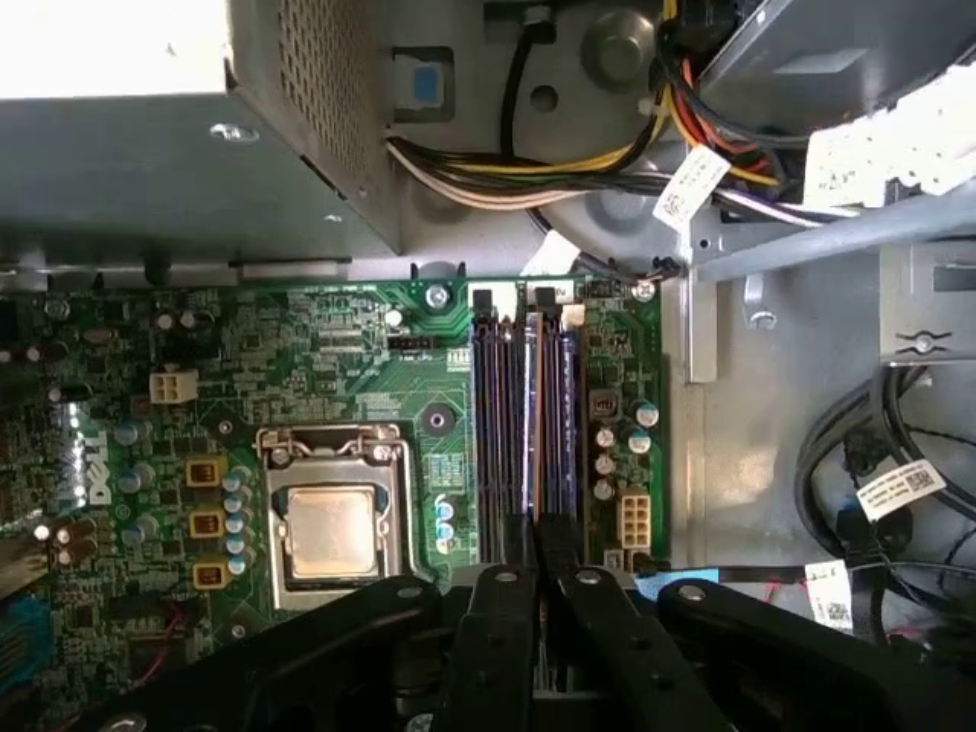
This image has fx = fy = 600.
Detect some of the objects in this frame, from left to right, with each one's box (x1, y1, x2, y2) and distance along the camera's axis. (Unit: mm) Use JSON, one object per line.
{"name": "green computer motherboard", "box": [0, 278, 668, 730], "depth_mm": 207}
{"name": "multicolored wire bundle", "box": [387, 0, 859, 232], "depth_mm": 203}
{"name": "black cable bundle", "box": [793, 366, 976, 616], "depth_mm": 210}

